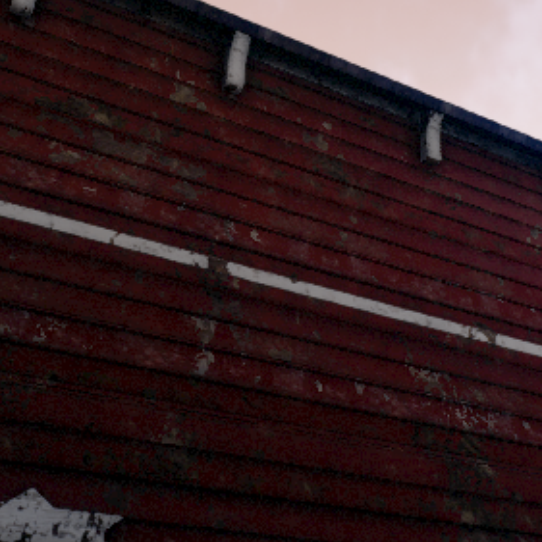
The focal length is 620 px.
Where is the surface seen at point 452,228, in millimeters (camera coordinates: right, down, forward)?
(1608, -430, 5950)

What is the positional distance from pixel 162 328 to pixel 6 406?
3.60ft

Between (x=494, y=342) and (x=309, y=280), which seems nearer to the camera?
(x=309, y=280)

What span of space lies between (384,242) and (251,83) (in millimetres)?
1763

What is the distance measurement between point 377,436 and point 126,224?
2390 millimetres

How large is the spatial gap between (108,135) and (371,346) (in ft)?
8.44

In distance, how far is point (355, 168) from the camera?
18.2 feet

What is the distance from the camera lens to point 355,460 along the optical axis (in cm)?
468

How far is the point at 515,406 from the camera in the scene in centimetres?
568

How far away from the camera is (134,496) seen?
378 cm

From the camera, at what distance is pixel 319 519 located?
441 centimetres

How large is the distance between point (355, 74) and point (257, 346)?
267 centimetres

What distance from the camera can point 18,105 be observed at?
4.01m

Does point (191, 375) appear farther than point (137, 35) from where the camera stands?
No

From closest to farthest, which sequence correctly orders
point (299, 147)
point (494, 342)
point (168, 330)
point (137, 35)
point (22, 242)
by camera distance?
point (22, 242)
point (168, 330)
point (137, 35)
point (299, 147)
point (494, 342)

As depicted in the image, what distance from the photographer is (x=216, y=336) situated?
4.36 meters

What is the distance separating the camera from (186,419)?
160 inches

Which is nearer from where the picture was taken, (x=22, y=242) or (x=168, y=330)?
(x=22, y=242)

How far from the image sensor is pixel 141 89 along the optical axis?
4.56m

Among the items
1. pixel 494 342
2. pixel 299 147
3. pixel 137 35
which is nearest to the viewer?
pixel 137 35

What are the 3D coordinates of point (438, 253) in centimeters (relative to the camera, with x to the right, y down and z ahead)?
(143, -19, 574)

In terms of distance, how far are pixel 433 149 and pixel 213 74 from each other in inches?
89.1

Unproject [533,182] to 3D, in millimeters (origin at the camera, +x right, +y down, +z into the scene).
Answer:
(2657, -971, 6807)
